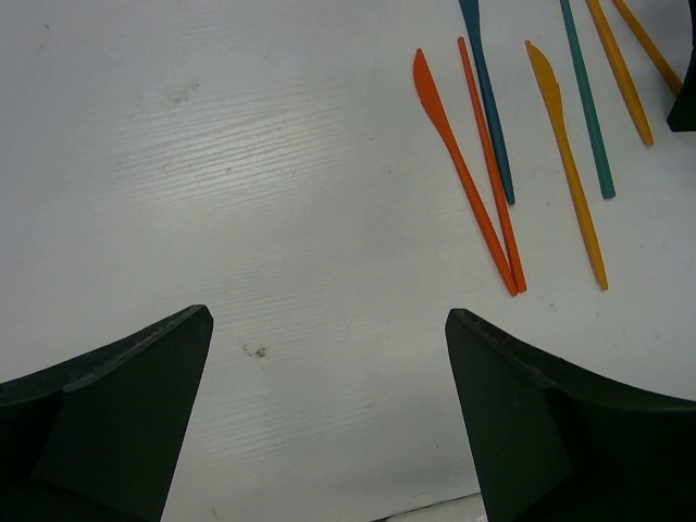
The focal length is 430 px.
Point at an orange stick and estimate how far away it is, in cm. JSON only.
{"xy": [429, 95], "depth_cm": 29.8}
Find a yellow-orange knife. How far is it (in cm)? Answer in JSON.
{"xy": [545, 75], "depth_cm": 30.2}
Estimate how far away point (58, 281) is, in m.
0.29
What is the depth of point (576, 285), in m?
0.30
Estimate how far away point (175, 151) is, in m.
0.29
